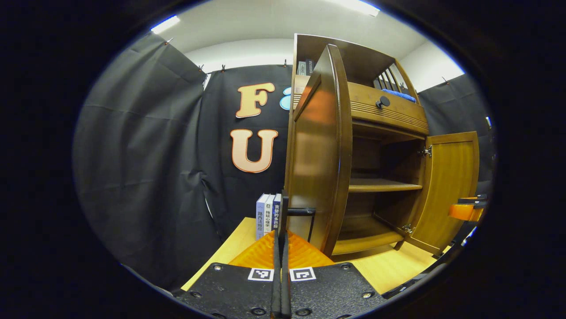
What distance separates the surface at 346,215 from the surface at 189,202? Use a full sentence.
Taking depth into account, the surface at 346,215 and the surface at 189,202 are 103 cm apart.
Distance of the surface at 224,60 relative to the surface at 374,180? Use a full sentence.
The distance of the surface at 374,180 from the surface at 224,60 is about 161 cm.
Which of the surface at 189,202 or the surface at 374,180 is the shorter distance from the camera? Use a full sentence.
From the camera's viewpoint, the closer of the surface at 189,202 and the surface at 374,180 is the surface at 374,180.
